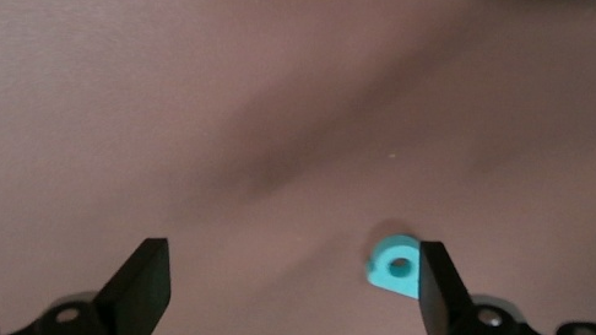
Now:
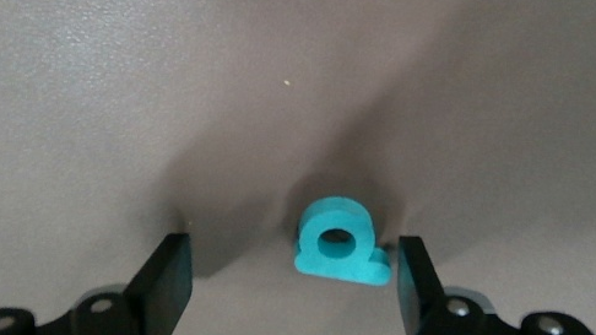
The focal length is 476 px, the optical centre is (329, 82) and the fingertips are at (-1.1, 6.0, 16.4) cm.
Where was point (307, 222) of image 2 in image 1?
[383, 250]
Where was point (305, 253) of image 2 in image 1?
[379, 272]
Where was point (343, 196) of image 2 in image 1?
[407, 235]
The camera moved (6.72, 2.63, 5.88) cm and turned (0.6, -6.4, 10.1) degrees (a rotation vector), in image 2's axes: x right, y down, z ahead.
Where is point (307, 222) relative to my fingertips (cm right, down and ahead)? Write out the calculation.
Same point in image 1: (383, 250)
Lens distortion: small
With the camera's turn undone = (383, 250) rotated by (-0.6, 6.4, -10.1) degrees = (468, 242)
Parallax in x = 468 - 307 = 161 px
Pixels from centre = 468 - 329 = 139 px
Depth = (focal length · move right - pixels from centre · move ahead) / parallax = (476 · 6.72 - 139 · 5.88) / 161 = (3198.72 - 817.32) / 161 = 2381.4 / 161 = 14.8 cm
Right of the camera = (x - centre x) · depth / focal length = (307 - 329) · 14.8 / 476 = -0.7 cm
Down from the camera = (y - centre y) · depth / focal length = (222 - 82) · 14.8 / 476 = 4.4 cm
Offset = (right, down, depth) - fingertips = (-0.7, 4.4, 14.8) - (-1.1, 6.0, 16.4) = (0.4, -1.6, -1.6) cm
Is that point where the fingertips would close? no
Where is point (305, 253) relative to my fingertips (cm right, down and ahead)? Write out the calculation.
Same point in image 1: (379, 272)
Lens distortion: small
With the camera's turn undone = (379, 272) rotated by (-0.6, 6.4, -10.1) degrees = (468, 265)
Parallax in x = 468 - 305 = 163 px
Pixels from centre = 468 - 329 = 139 px
Depth = (focal length · move right - pixels from centre · move ahead) / parallax = (476 · 6.72 - 139 · 5.88) / 163 = (3198.72 - 817.32) / 163 = 2381.4 / 163 = 14.6 cm
Right of the camera = (x - centre x) · depth / focal length = (305 - 329) · 14.6 / 476 = -0.7 cm
Down from the camera = (y - centre y) · depth / focal length = (253 - 82) · 14.6 / 476 = 5.2 cm
Offset = (right, down, depth) - fingertips = (-0.7, 5.2, 14.6) - (-1.1, 6.0, 16.4) = (0.4, -0.8, -1.8) cm
Is that point where the fingertips would close? yes
